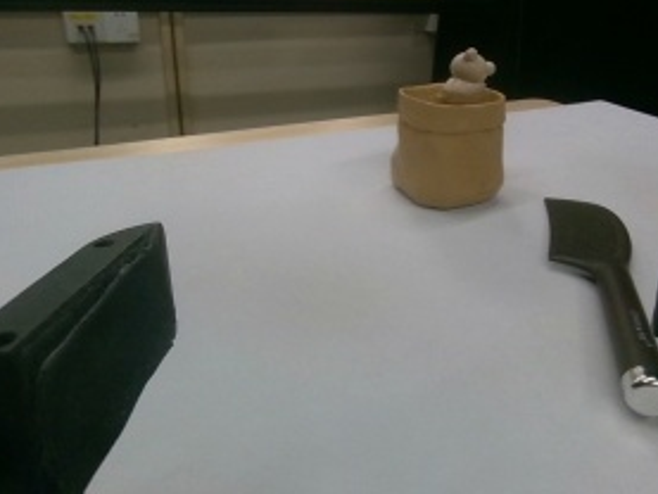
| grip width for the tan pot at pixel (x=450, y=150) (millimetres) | 74 |
